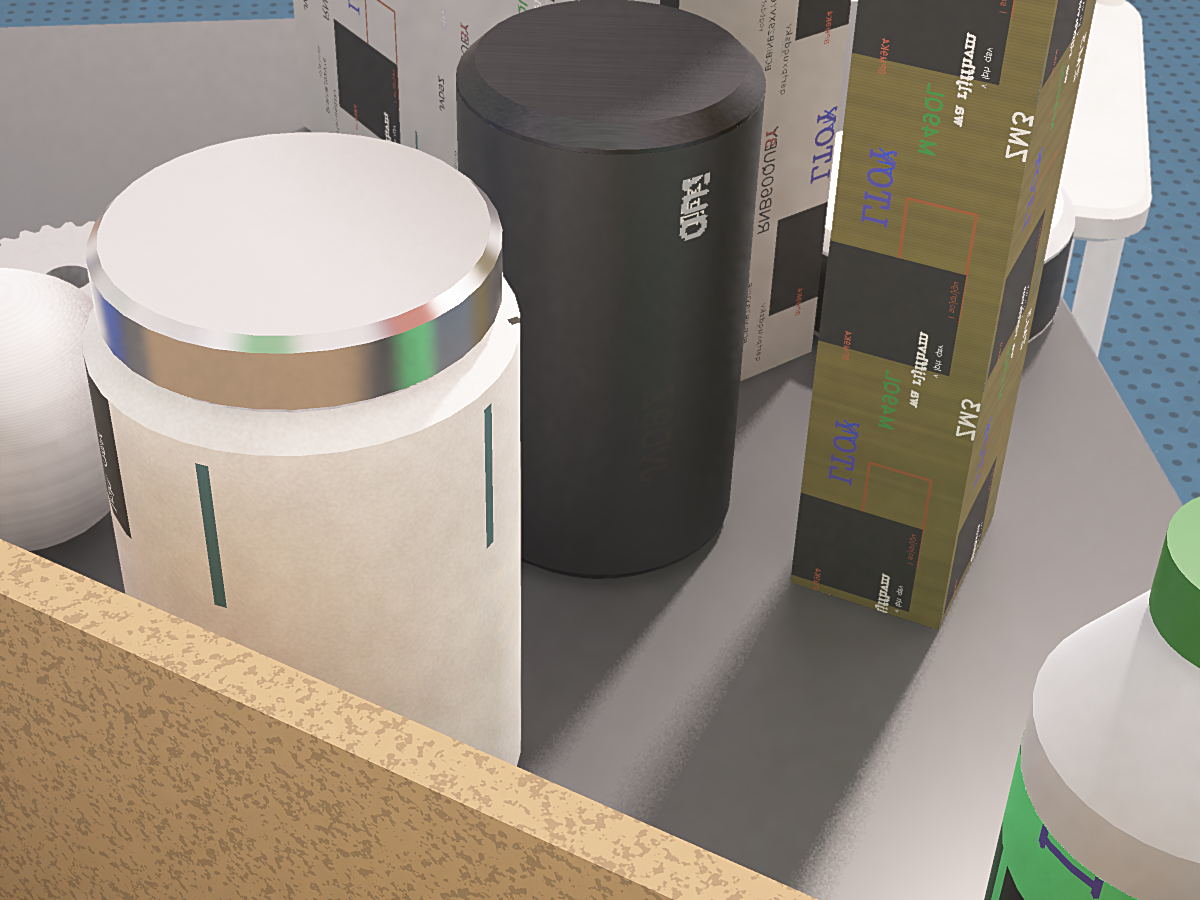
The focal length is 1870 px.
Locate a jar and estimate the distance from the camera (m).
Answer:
(320, 417), 0.303 m

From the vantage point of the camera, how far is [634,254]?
1.274 feet

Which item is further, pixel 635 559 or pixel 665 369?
pixel 635 559

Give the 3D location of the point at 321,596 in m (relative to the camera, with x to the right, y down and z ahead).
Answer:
(-0.048, 0.025, 0.321)

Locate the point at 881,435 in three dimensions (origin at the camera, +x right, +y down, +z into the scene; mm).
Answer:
(62, -3, 412)

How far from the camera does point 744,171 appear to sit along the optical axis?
1.293 ft

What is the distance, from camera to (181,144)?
0.61 meters

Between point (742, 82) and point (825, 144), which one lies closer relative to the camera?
point (742, 82)

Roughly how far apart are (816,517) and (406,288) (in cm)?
15.8

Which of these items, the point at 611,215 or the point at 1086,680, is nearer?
the point at 1086,680

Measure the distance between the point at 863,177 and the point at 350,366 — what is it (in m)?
0.13

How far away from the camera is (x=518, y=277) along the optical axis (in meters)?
0.40

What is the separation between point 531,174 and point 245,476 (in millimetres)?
107

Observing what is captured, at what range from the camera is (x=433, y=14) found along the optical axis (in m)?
0.52

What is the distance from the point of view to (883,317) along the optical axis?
1.294 ft

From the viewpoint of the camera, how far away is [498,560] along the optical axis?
34.5 centimetres

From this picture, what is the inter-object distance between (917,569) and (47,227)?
26.2 cm

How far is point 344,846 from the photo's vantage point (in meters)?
0.25
